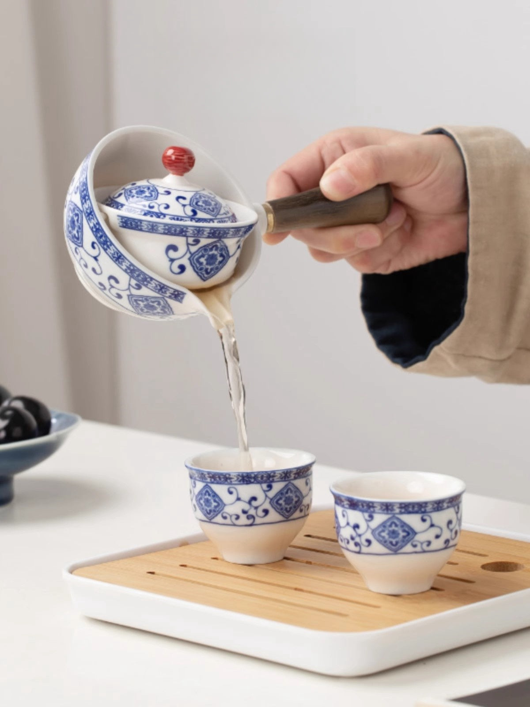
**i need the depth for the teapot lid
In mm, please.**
768 millimeters

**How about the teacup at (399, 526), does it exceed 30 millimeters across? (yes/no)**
yes

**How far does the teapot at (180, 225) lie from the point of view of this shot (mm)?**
753 millimeters

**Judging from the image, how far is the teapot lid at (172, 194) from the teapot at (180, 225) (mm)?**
23 millimeters

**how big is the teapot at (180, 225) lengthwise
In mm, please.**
168 millimeters

